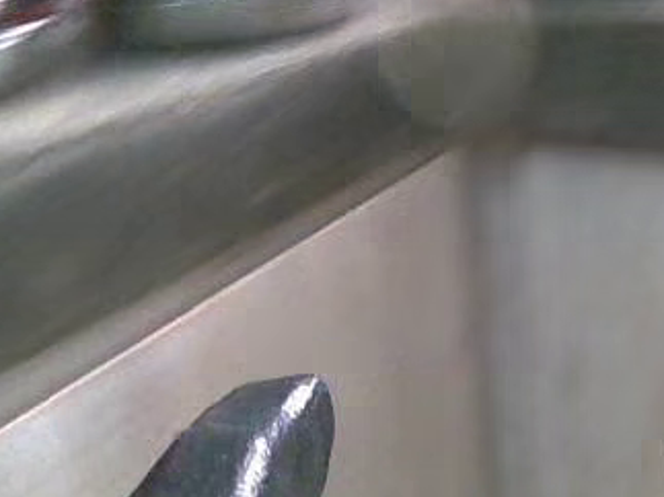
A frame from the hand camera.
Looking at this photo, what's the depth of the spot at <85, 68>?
Roughly 46.1cm
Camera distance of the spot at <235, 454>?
Roughly 7.5cm
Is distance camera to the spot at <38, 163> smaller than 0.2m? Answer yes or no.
No
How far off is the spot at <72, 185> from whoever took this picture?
Roughly 35.4cm
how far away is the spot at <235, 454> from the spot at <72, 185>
Roughly 29.7cm
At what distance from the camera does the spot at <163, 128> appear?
Roughly 38.9cm
